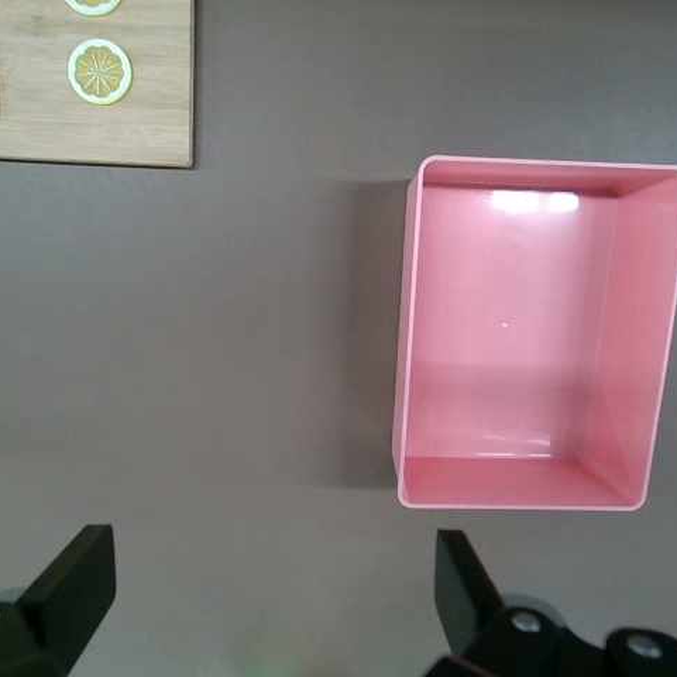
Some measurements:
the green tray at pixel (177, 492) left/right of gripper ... Not in the image
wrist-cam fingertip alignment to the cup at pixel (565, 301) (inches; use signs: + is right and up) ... Not in view
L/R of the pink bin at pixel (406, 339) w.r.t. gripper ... right
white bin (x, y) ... White bin not visible
